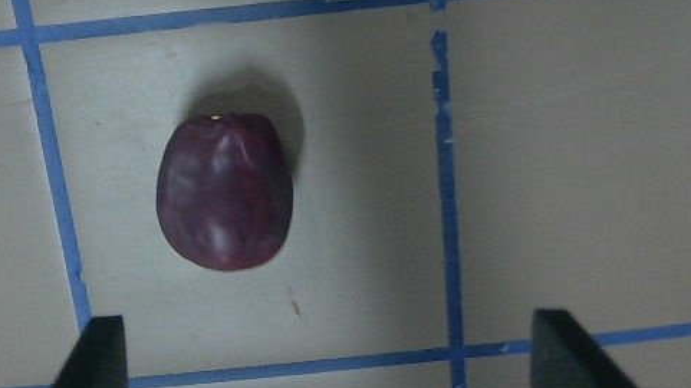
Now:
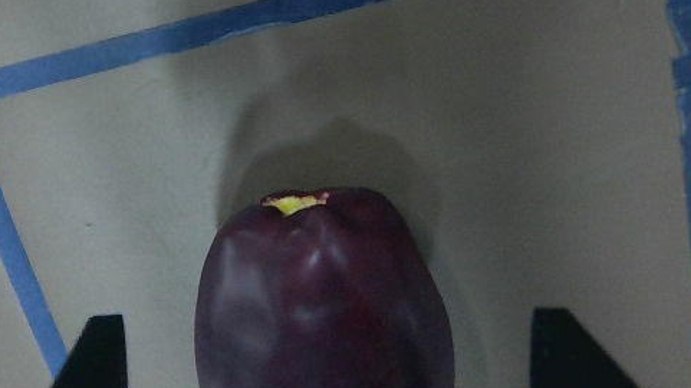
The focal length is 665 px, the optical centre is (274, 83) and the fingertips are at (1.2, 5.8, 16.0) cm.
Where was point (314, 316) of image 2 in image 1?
[223, 171]
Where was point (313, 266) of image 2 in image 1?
[225, 143]
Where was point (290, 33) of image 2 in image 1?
[231, 28]
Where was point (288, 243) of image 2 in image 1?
[213, 131]
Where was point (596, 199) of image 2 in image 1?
[389, 145]
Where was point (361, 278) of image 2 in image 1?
[249, 153]
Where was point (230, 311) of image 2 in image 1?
[183, 164]
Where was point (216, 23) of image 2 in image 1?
[191, 16]
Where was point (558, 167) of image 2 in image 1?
[369, 123]
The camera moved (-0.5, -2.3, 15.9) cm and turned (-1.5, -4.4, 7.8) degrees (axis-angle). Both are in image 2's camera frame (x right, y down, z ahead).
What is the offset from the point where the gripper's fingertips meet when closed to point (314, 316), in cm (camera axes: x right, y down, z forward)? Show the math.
Match in image 1: (223, 171)
Lens distortion: small
Without the rotation = (223, 171) rotated by (1.5, 4.4, -7.8) degrees = (285, 156)
Shift in y = 156 − 316 = -160 px
Pixels from centre = 156 − 83 = 73 px
Depth = (focal length × move down − pixels from centre × move ahead) ÷ shift = (665 × (-2.3) − 73 × 15.9) ÷ (-160) = (-1529.5 − 1160.7) ÷ (-160) = -2690.2 ÷ (-160) = 16.8 cm
Right of the camera = (x − centre x) × depth ÷ focal length = (314 − 274) × 16.8 ÷ 665 = 1.0 cm
Down from the camera = (y − centre y) × depth ÷ focal length = (316 − 83) × 16.8 ÷ 665 = 5.9 cm
Offset = (right, down, depth) − fingertips = (1.0, 5.9, 16.8) − (1.2, 5.8, 16.0) = (-0.2, 0.1, 0.8) cm
If I closed now, would that point be between the fingertips? maybe
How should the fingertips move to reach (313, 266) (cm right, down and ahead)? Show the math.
Match in image 1: (225, 143)
Lens distortion: small
Without the rotation = (225, 143) rotated by (1.5, 4.4, -7.8) degrees = (283, 128)
Shift in y = 128 − 266 = -138 px
Pixels from centre = 128 − 83 = 45 px
Depth = (focal length × move down − pixels from centre × move ahead) ÷ shift = (665 × (-2.3) − 45 × 15.9) ÷ (-138) = (-1529.5 − 715.5) ÷ (-138) = -2245 ÷ (-138) = 16.3 cm
Right of the camera = (x − centre x) × depth ÷ focal length = (313 − 274) × 16.3 ÷ 665 = 1.0 cm
Down from the camera = (y − centre y) × depth ÷ focal length = (266 − 83) × 16.3 ÷ 665 = 4.5 cm
Offset = (right, down, depth) − fingertips = (1.0, 4.5, 16.3) − (1.2, 5.8, 16.0) = (-0.2, -1.3, 0.3) cm
If I closed now, would that point be between the fingertips? maybe
